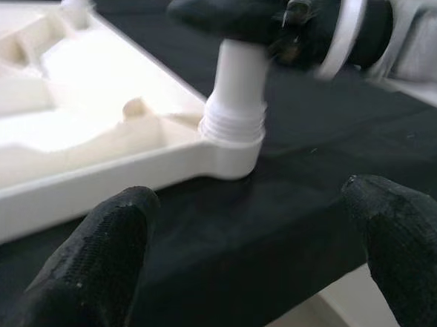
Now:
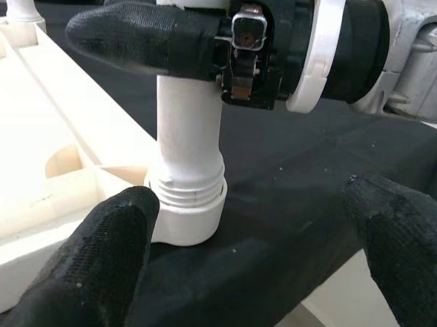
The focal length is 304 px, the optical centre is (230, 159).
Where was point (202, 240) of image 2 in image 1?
[241, 176]
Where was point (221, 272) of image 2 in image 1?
[258, 201]
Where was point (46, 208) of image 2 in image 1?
[120, 144]
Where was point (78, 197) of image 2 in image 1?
[144, 137]
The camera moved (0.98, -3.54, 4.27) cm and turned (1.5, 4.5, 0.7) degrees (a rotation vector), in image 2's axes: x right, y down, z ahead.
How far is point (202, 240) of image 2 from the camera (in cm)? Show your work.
In image 1: (241, 176)
Lens distortion: small
Without the rotation = (241, 176) rotated by (-1.5, -4.5, -0.7) degrees = (217, 184)
Shift in y = 184 - 240 = -56 px
Pixels from centre = 184 - 159 = 25 px
Depth = (focal length * move down - pixels from centre * move ahead) / shift = (304 * (-3.54) - 25 * 4.27) / (-56) = (-1076.16 - 106.75) / (-56) = -1182.91 / (-56) = 21.1 cm
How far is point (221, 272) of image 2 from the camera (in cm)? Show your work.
In image 1: (258, 201)
Lens distortion: small
Without the rotation = (258, 201) rotated by (-1.5, -4.5, -0.7) degrees = (235, 209)
Shift in y = 209 - 272 = -63 px
Pixels from centre = 209 - 159 = 50 px
Depth = (focal length * move down - pixels from centre * move ahead) / shift = (304 * (-3.54) - 50 * 4.27) / (-63) = (-1076.16 - 213.5) / (-63) = -1289.66 / (-63) = 20.5 cm
